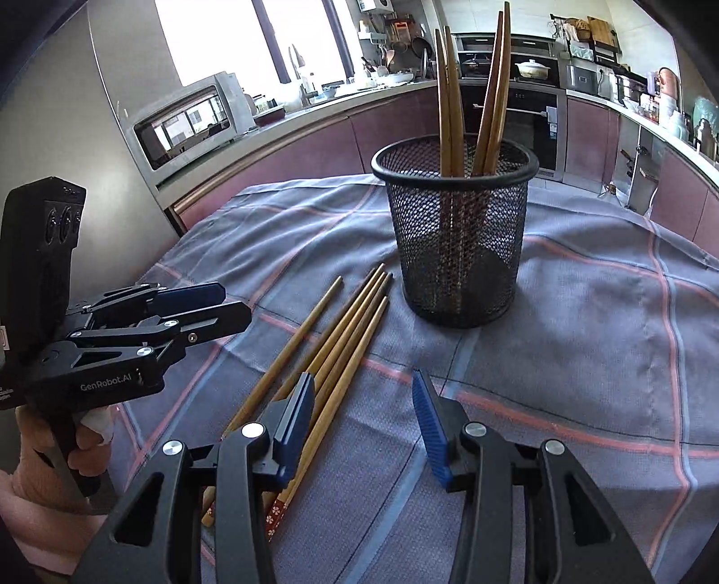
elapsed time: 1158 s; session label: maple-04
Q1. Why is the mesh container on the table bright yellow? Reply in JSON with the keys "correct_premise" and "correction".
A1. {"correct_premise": false, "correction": "The mesh container is black, not bright yellow."}

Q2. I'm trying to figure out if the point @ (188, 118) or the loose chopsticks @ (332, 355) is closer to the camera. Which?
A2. The loose chopsticks are closer to the camera.

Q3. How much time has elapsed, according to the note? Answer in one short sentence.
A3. The elapsed time is 1158 seconds.

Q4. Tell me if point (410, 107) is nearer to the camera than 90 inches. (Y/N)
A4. Y

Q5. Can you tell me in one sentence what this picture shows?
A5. Handheld grippers are positioned over a cloth-covered table in a kitchen, with wooden chopsticks lying on the cloth and more standing in a black mesh holder.

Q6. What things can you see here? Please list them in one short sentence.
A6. I can see chopsticks, a mesh cup, a checked tablecloth, black grippers, a hand, kitchen cabinets, an oven, a pot and a window.

